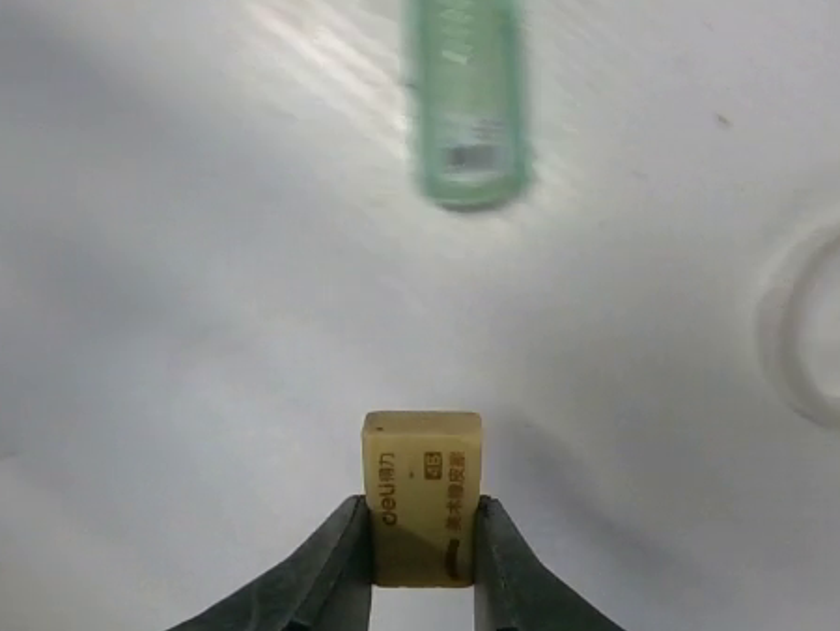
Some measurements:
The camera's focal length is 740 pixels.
Width-wise, the beige eraser block at (420, 454) comes in at 20 millimeters.
The camera is separated from the mint-green eraser-like block at (469, 86) by 170 millimeters.
